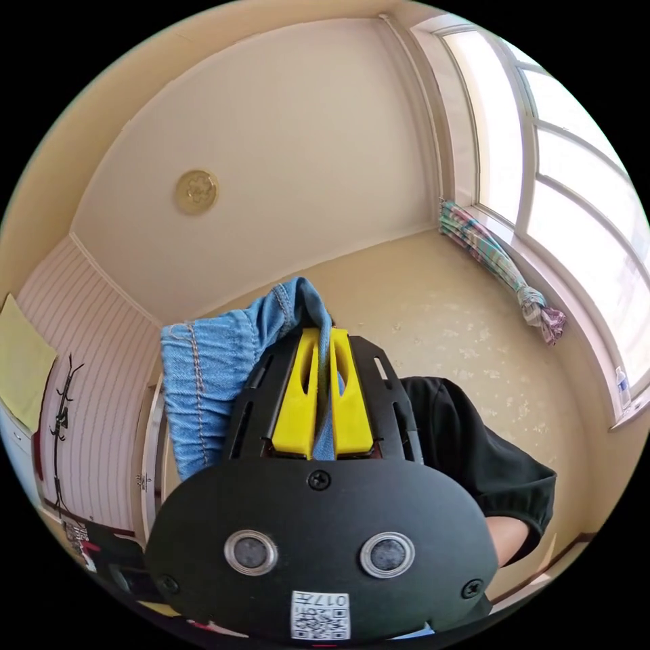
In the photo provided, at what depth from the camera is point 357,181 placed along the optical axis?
1605 millimetres

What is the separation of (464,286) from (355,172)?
1.598 m

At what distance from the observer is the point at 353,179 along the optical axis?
1582 millimetres

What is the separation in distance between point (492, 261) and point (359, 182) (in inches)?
61.62

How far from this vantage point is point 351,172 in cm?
151.8

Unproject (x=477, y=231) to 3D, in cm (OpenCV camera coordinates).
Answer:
(147.6, -99.6, 138.1)

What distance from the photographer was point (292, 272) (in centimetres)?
244.7

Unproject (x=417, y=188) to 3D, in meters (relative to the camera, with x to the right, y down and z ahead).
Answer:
(1.032, -1.657, 1.690)

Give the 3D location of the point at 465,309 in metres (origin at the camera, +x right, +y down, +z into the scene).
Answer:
(1.273, -0.209, 1.489)

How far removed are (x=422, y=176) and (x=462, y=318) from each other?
1647 mm

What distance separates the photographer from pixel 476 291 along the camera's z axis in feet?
4.975

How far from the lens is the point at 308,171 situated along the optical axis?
1.470 m

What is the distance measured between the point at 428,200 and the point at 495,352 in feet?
6.208

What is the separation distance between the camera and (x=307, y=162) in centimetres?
139.2

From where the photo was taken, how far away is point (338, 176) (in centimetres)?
154.5

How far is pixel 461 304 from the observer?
1.523 meters

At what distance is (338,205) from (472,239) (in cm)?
147.0
